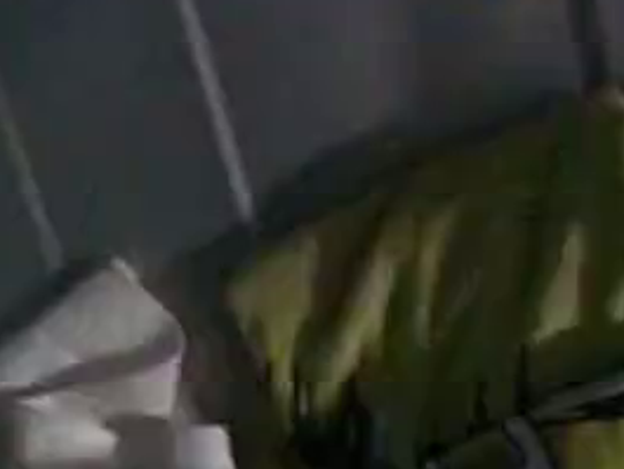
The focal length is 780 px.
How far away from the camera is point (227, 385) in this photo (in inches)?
9.79

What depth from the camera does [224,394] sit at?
0.815ft

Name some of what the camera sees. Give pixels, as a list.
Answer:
- yellow-green garment (599, 364)

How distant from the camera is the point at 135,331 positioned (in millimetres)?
232

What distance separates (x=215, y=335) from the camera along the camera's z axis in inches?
9.80

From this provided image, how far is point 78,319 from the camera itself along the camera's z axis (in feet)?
0.768

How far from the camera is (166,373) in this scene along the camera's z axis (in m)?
0.231
